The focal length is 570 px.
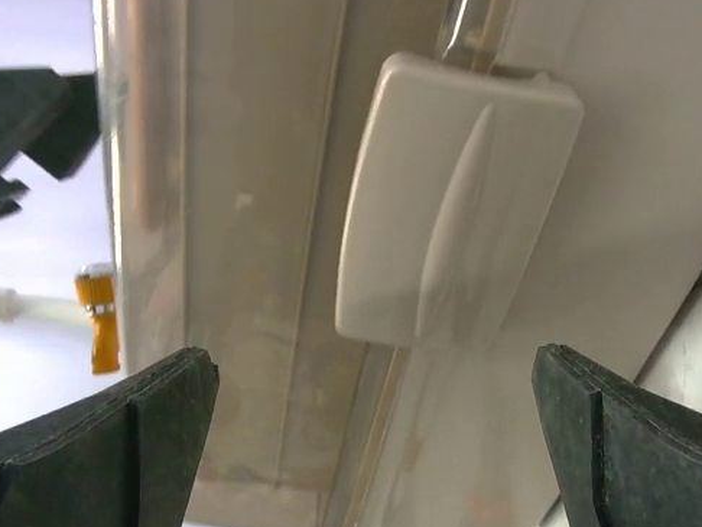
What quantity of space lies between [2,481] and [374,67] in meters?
0.123

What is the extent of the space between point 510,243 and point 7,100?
0.226 metres

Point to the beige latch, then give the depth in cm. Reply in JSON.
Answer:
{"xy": [451, 202], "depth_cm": 15.6}

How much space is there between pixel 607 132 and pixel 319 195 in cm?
8.6

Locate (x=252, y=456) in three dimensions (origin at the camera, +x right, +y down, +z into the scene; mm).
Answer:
(-44, 87, 255)

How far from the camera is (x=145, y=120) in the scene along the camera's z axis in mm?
168

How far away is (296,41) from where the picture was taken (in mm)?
152

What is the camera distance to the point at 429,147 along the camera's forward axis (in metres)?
0.148

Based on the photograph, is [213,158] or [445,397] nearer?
[213,158]

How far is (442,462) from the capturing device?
23.9 cm

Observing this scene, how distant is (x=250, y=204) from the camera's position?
0.596 feet

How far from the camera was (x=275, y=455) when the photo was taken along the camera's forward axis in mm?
254

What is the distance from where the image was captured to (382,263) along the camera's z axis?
167 millimetres

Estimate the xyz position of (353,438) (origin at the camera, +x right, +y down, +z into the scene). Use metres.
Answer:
(0.001, 0.074, 0.238)

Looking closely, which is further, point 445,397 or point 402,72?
point 445,397

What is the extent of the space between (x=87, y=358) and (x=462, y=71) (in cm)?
71.3

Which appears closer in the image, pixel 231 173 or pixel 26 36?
pixel 231 173

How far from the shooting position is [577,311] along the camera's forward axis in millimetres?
195
